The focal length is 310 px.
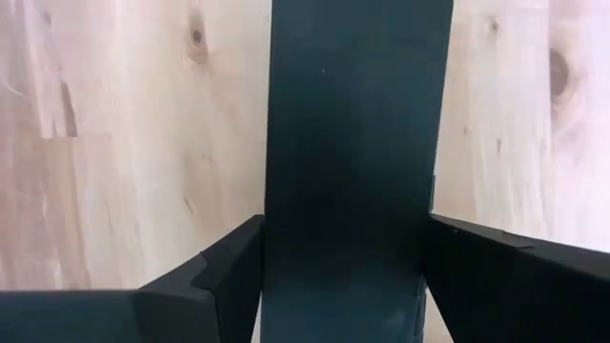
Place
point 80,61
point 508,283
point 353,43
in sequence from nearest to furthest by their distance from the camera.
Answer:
point 508,283, point 353,43, point 80,61

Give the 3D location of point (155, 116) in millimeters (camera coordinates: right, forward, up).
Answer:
(-77, 157, 29)

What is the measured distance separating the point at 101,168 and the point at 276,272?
0.12 m

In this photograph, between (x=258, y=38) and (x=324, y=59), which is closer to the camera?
(x=324, y=59)

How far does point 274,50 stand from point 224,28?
85 millimetres

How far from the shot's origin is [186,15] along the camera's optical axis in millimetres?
154

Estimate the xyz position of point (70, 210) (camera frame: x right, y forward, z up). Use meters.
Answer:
(-0.123, 0.159, -0.019)

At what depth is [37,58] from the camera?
6.04 inches

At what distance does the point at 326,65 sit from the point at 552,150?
0.15 meters

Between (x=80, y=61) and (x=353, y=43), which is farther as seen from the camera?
(x=80, y=61)

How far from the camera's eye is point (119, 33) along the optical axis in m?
0.15

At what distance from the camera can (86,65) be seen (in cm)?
15.4

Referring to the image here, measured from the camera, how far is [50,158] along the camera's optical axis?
0.16m

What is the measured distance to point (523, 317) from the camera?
2.39 inches

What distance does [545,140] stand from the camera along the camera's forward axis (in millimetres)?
164

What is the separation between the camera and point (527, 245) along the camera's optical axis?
0.211ft

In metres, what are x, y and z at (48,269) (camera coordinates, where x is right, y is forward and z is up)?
(-0.136, 0.161, -0.050)

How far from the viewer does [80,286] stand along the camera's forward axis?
6.38 inches

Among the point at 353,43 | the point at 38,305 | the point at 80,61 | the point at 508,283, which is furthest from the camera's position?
the point at 80,61

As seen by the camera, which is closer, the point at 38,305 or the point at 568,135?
the point at 38,305

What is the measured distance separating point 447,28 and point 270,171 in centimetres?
6.3

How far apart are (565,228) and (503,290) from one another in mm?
144

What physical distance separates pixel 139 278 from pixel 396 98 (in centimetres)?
15.7
